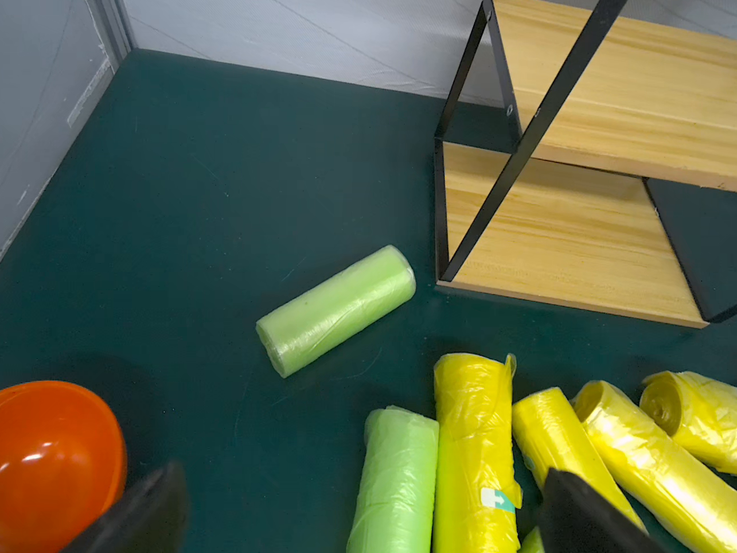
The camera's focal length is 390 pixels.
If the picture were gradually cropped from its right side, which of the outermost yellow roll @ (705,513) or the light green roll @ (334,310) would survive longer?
The light green roll.

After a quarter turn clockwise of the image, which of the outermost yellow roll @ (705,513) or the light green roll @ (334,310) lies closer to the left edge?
The outermost yellow roll.

